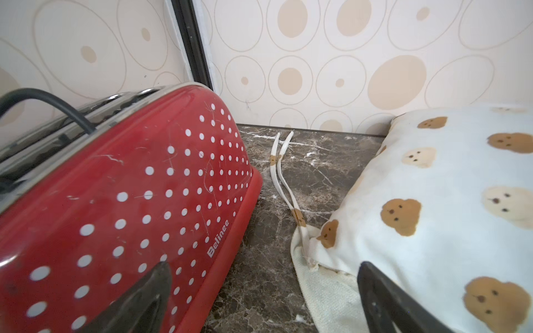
- Gripper needs to go left or right to reach the red toaster near 126,204?
- left
- how far ahead of the gripper tips is the red toaster near 126,204 along its axis
- ~1.6 in
- In the tool frame, what's the up/down move from the current aim to the red toaster near 126,204?
- up by 0.3 in
